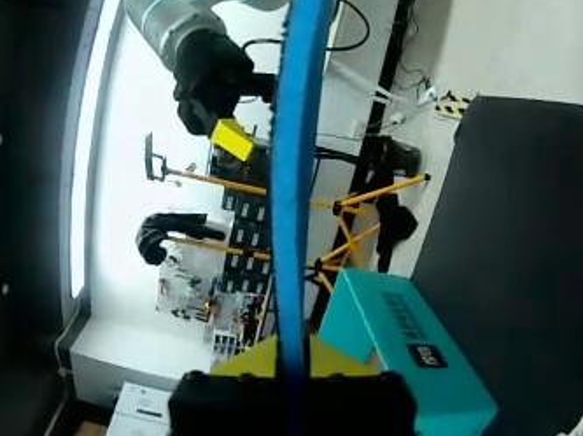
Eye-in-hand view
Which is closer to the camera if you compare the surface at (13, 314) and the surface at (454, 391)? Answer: the surface at (454, 391)
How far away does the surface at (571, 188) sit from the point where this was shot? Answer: roughly 0.37 m
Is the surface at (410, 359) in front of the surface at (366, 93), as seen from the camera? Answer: yes
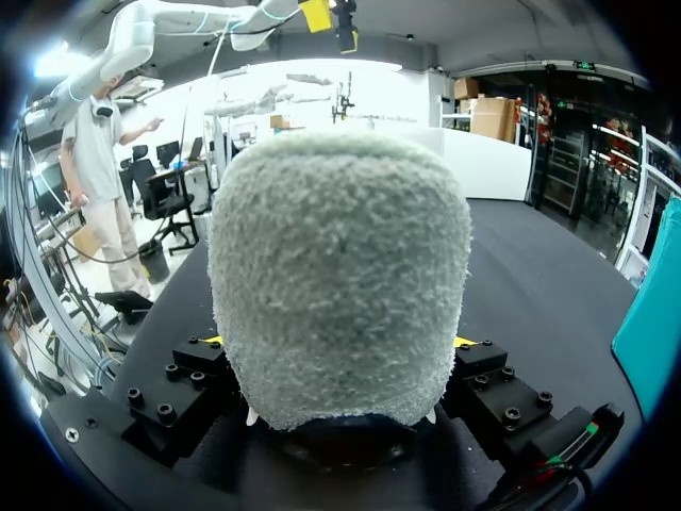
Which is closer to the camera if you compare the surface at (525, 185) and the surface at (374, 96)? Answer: the surface at (525, 185)
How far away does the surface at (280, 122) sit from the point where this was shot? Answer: roughly 3.54 m
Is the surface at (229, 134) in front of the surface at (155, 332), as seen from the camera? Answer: no
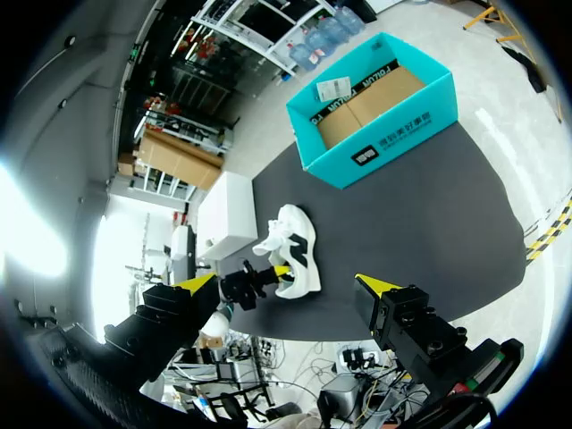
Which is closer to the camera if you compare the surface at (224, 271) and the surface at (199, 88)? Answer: the surface at (224, 271)
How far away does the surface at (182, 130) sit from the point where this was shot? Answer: roughly 2.88 m
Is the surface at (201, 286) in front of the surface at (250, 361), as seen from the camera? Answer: yes
